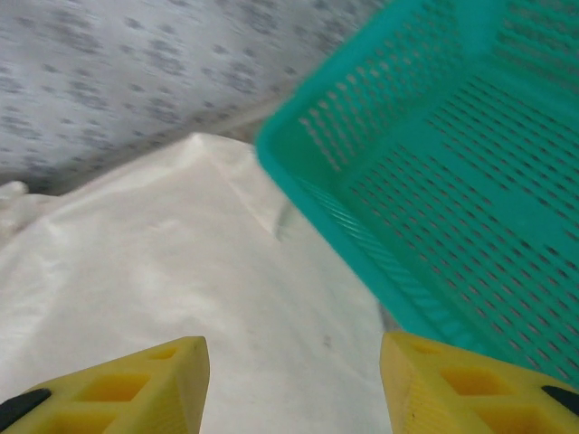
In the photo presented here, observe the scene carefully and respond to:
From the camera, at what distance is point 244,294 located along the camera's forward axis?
36.0 cm

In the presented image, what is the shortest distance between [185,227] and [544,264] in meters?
0.35

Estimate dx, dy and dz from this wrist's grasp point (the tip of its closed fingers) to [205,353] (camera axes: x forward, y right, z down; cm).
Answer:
(0.0, -2.4, 0.1)

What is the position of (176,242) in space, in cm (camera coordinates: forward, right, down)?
(41.6, -13.4, 3.0)

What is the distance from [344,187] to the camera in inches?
13.93

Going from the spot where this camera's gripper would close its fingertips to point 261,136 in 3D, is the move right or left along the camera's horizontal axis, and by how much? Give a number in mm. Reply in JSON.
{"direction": "left", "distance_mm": 25}

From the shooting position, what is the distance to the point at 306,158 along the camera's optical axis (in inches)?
12.45

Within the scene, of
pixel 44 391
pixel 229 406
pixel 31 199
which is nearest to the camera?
pixel 44 391

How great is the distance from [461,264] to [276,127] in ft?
0.62

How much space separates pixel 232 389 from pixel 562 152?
0.36m

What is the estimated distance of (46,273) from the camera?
48.5cm

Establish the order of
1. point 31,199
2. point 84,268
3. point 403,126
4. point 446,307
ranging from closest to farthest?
1. point 446,307
2. point 403,126
3. point 84,268
4. point 31,199

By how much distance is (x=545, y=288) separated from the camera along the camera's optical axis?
0.26 meters

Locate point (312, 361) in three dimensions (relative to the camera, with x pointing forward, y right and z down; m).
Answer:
(0.312, 0.019, 0.128)

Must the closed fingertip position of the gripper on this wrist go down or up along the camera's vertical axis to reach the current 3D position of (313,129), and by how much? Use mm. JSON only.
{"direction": "up", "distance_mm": 111}

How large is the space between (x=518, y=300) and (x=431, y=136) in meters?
0.16

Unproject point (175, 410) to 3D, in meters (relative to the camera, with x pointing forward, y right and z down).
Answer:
(0.071, -0.023, 0.039)

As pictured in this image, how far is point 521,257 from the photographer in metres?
0.28

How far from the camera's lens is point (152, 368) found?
0.07m

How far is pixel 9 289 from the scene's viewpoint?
488 millimetres

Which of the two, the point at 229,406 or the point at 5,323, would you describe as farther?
the point at 5,323

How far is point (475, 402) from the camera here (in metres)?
0.06

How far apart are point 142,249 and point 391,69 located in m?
0.34

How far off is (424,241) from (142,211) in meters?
0.34

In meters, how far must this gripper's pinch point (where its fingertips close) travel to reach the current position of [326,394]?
0.24

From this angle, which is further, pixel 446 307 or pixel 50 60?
pixel 50 60
